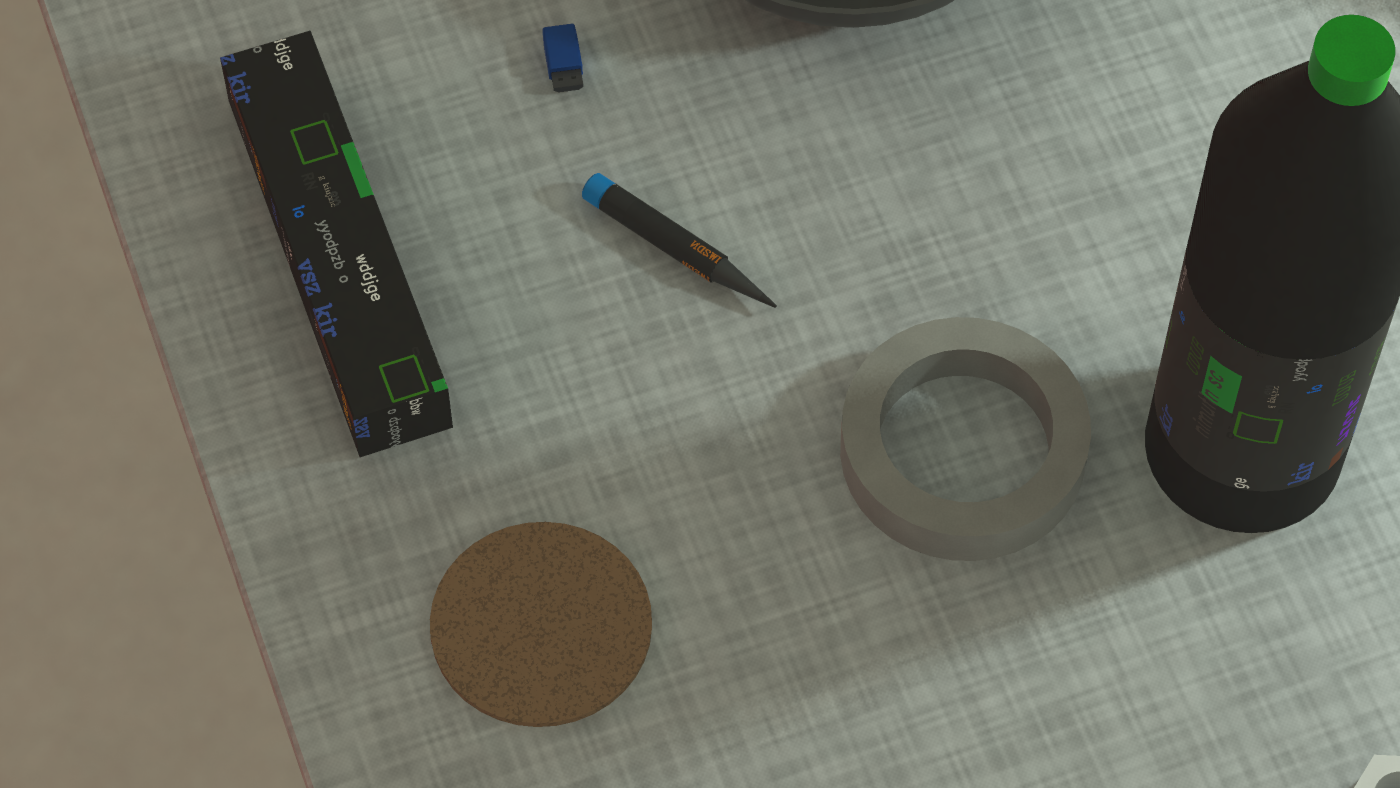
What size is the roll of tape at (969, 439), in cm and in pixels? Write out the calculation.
Real span ≈ 10.7 cm
Edges: (842, 414), (1085, 463)
Span in the image = √((1085 - 842)² + (463 - 414)²) = 248 px
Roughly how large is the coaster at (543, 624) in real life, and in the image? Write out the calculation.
Real span ≈ 9.5 cm
Edges: (430, 624), (651, 624)
Span in the image = 651 - 430 = 221 px
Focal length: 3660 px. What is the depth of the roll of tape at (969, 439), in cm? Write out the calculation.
Depth = focal length × real span / span in the image = 3660 × 10.7 / 248 = 157.9 cm
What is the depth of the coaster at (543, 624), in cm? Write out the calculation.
Depth = focal length × real span / span in the image = 3660 × 9.5 / 221 = 157.3 cm
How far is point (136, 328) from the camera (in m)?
2.670
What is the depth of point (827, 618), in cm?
158.0
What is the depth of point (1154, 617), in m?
1.580
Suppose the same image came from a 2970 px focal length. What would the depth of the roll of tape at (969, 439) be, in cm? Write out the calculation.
Depth = focal length × real span / span in the image = 2970 × 10.7 / 248 = 128.1 cm
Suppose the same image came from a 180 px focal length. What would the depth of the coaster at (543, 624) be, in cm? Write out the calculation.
Depth = focal length × real span / span in the image = 180 × 9.5 / 221 = 7.7 cm
